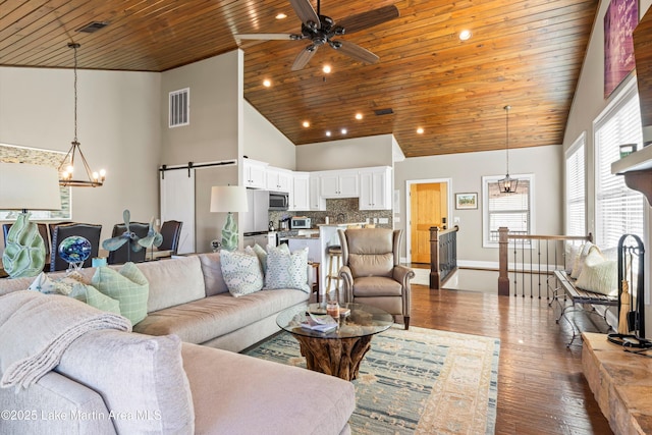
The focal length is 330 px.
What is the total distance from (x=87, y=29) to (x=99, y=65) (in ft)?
4.41

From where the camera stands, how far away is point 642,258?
7.37 feet

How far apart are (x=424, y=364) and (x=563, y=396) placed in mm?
910

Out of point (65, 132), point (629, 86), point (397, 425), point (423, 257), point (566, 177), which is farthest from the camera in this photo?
point (423, 257)

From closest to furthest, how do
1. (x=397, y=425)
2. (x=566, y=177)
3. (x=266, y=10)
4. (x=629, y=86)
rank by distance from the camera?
(x=397, y=425), (x=629, y=86), (x=266, y=10), (x=566, y=177)

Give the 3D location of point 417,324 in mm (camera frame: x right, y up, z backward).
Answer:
(996, -1168, -3654)

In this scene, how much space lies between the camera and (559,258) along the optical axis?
716 centimetres

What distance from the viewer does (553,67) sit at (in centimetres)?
489

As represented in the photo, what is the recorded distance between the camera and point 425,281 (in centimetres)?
616

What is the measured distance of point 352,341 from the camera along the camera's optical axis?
2268 millimetres

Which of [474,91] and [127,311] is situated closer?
[127,311]

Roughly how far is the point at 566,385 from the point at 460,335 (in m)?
1.00

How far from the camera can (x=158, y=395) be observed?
3.06 ft

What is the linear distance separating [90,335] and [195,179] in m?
4.82

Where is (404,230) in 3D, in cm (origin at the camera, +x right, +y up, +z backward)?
(195, -33, -827)

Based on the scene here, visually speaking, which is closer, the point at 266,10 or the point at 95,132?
the point at 266,10

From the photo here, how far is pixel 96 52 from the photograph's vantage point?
451 centimetres

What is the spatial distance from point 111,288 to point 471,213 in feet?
24.5

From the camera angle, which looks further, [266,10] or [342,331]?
[266,10]

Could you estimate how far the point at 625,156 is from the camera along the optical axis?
2.16m

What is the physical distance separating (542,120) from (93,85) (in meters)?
7.67

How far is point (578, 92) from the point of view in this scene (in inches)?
203

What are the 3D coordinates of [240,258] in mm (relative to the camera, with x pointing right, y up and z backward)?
(-824, -395, -3242)
